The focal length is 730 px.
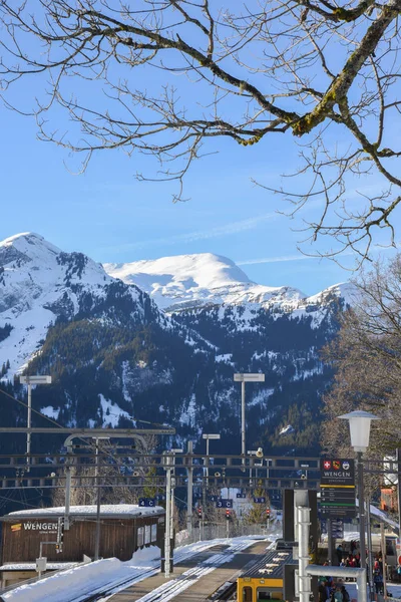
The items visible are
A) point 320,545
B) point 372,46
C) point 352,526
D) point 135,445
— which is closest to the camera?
point 372,46

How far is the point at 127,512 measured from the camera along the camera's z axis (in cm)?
3547

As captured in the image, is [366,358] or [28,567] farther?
[28,567]

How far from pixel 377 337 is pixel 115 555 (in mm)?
16675

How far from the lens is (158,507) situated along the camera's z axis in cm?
4050

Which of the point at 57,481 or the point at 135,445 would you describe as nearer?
the point at 135,445

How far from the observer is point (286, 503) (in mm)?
12742

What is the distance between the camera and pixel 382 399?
29.3 meters

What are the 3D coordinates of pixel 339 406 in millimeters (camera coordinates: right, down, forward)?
(5639, 4295, 29656)

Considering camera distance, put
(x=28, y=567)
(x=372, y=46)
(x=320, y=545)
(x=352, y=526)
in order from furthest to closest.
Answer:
(x=352, y=526)
(x=320, y=545)
(x=28, y=567)
(x=372, y=46)

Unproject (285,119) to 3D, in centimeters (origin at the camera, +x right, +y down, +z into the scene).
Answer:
(66, -142, 572)

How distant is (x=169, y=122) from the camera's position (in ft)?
19.1

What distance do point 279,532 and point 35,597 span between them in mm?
41334

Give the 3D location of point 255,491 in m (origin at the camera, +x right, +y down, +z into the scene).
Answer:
(5.95, 20.68, 79.50)

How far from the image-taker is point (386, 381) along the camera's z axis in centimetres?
2719

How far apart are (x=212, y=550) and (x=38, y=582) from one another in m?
15.9

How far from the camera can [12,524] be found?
120 feet

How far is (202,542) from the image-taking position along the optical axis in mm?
41719

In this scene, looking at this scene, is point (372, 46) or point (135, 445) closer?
point (372, 46)

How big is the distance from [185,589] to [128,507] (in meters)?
14.3

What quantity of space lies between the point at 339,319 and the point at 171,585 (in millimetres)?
12337

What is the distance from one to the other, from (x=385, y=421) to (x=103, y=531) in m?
15.8

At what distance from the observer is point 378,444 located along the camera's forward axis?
26141 mm
